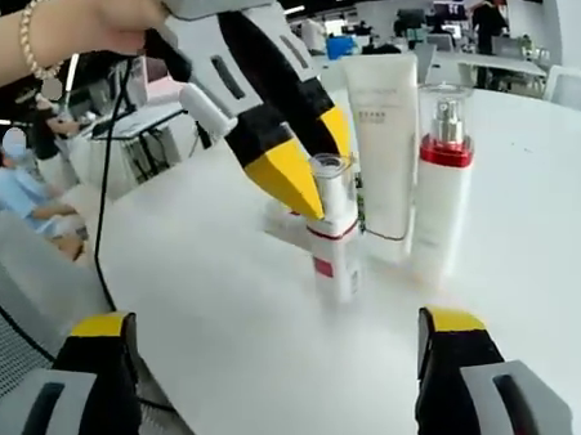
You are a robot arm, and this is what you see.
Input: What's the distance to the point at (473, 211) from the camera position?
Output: 28.3 centimetres.
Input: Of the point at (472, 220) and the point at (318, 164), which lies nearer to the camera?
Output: The point at (318, 164).
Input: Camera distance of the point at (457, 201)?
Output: 16.4 centimetres.
